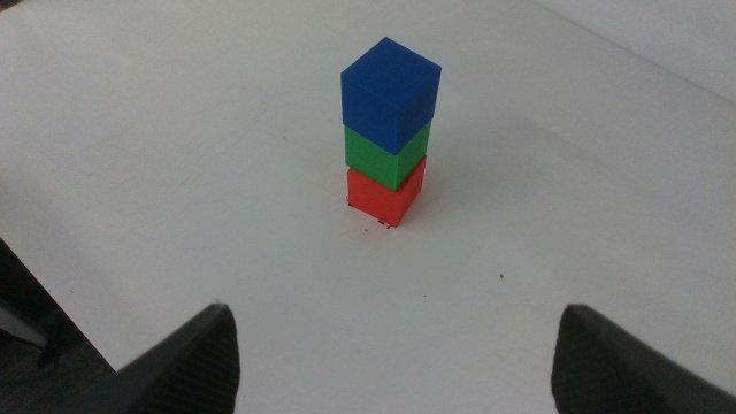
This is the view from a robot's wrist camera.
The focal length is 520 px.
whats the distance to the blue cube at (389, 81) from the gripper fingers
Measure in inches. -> About 9.9 in from the blue cube at (389, 81).
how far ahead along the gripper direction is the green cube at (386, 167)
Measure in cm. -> Looks like 28.4 cm.
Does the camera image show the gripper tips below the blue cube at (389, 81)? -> Yes.
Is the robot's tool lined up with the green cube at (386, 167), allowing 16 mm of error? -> No
